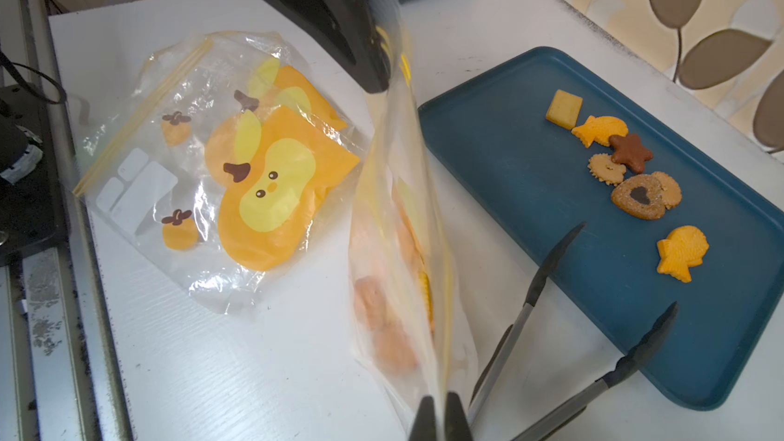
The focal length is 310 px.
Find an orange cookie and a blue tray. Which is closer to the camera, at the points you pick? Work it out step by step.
Orange cookie: at (683, 249), depth ~ 30.5 cm
Blue tray: at (518, 161), depth ~ 35.2 cm
Comparison: 30.5 < 35.2
Closer: orange cookie
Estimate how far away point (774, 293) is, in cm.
30.4
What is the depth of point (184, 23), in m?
0.418
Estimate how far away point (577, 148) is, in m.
0.373
